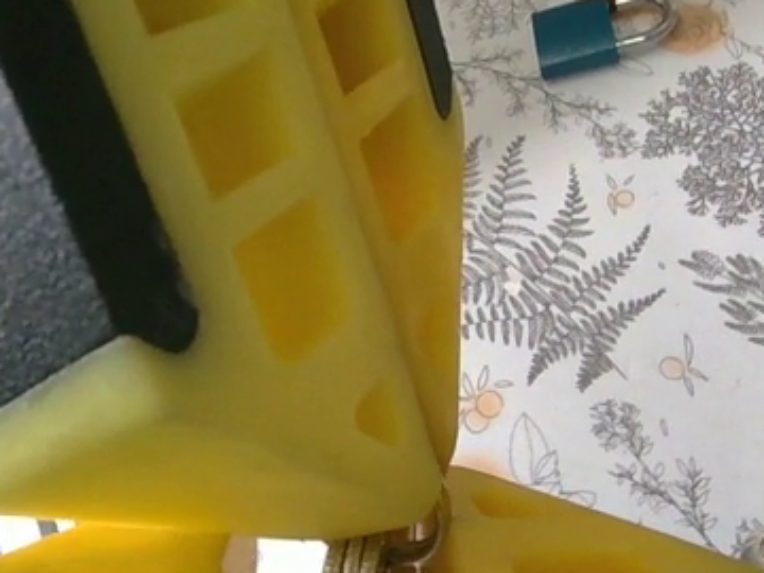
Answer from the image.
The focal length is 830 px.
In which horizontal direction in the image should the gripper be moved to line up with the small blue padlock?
right
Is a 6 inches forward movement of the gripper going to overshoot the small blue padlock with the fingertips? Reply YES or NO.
NO
